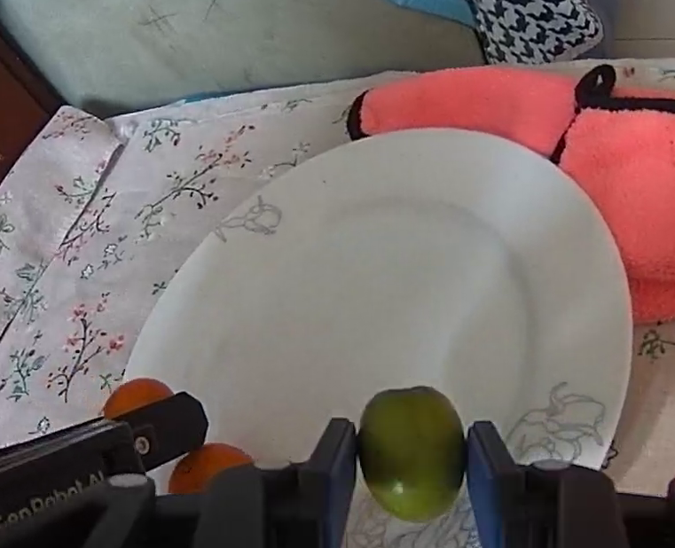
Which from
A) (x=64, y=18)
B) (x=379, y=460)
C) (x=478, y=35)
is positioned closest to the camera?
(x=379, y=460)

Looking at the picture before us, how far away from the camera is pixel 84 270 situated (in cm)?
37.1

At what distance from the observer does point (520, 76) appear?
0.845 feet

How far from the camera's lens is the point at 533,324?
0.201 metres

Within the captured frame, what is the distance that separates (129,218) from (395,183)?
190 mm

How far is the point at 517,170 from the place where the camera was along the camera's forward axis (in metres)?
0.231

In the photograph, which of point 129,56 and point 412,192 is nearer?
point 412,192

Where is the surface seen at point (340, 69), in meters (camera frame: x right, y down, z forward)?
(0.000, -0.116, 0.363)

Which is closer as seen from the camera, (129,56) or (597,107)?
(597,107)

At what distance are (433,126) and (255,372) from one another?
0.124 meters

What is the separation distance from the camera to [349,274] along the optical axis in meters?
0.259

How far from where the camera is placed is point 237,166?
0.364 m

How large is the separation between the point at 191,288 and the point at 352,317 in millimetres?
86

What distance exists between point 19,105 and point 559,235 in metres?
0.414

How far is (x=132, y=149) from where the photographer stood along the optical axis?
0.421 metres

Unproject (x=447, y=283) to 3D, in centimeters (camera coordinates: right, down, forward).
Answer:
(3.9, 0.3, 23.2)

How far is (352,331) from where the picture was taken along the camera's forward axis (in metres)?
0.243
